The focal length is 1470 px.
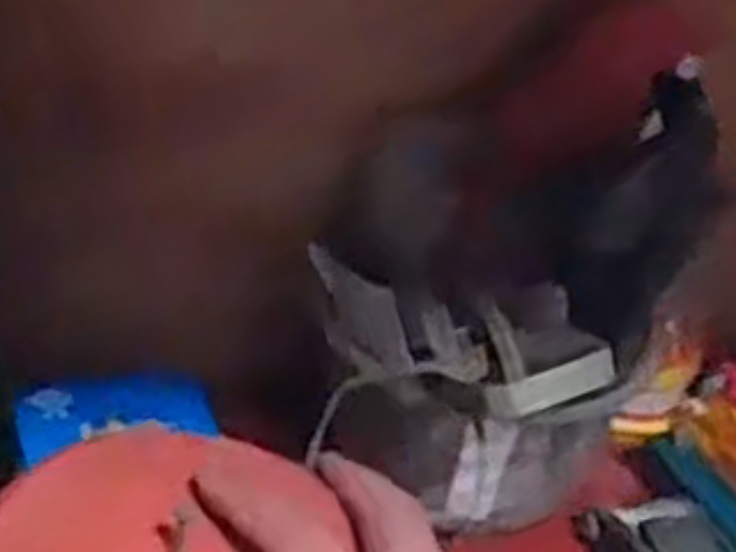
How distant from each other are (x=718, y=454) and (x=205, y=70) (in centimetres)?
27.3

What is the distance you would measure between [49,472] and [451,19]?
0.759 feet

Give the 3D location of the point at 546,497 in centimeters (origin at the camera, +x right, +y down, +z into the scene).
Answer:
(6.7, 8.4, 57.1)

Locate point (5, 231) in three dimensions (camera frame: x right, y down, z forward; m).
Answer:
(-0.138, -0.017, 0.548)

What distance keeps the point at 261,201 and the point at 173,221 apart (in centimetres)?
3.6

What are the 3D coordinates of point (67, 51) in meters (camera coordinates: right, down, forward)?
(-0.113, -0.085, 0.542)

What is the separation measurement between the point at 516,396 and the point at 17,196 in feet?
0.659

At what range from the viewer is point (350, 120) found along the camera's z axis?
575 millimetres

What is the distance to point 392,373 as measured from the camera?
1.765 ft

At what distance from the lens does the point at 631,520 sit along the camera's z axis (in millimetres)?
579

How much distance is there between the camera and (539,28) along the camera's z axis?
1.835 feet

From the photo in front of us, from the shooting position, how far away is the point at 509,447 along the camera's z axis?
0.561 meters

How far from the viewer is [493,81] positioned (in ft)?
1.877

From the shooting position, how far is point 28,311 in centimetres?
55.8

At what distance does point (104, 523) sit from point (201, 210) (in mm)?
168

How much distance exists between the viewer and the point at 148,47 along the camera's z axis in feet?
1.811

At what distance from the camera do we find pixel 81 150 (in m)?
0.554
